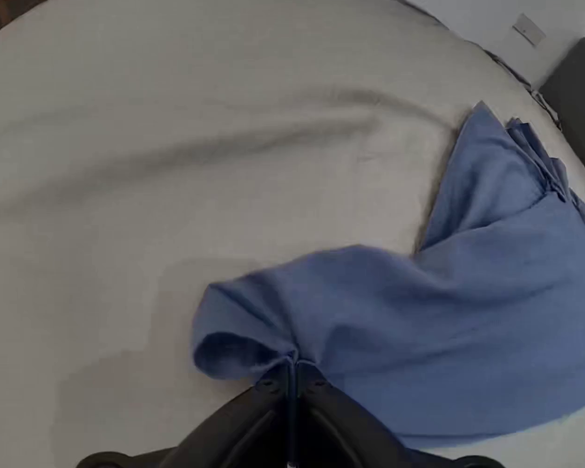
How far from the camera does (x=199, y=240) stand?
0.114 metres

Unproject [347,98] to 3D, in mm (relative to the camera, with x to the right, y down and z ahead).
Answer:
(42, -106, 187)

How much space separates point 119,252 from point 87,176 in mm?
53

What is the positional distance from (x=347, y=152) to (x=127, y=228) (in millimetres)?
131

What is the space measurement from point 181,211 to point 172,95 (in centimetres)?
9.6

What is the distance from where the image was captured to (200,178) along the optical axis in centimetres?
12.6

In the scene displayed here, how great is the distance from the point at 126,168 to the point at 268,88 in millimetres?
111

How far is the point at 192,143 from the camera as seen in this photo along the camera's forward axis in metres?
0.135

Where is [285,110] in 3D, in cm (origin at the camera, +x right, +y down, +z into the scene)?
(-0.4, -8.1, 16.3)

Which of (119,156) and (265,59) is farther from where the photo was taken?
(265,59)

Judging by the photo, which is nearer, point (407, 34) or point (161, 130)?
point (161, 130)

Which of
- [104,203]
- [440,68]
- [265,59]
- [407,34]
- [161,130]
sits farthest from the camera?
[407,34]

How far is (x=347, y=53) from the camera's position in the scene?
0.235m

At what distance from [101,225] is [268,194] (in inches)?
3.28

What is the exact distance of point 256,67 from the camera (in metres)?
0.185

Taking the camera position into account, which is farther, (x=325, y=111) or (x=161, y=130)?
(x=325, y=111)

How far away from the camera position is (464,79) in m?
0.315

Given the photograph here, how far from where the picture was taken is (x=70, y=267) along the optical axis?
92mm

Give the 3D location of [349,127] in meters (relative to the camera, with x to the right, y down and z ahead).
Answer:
(0.038, -0.073, 0.170)

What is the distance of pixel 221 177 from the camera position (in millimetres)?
128

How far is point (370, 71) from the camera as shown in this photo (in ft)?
0.734

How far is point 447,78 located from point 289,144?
0.304 meters

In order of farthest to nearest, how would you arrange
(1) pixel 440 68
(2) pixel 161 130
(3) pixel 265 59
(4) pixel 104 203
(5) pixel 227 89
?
(1) pixel 440 68, (3) pixel 265 59, (5) pixel 227 89, (2) pixel 161 130, (4) pixel 104 203
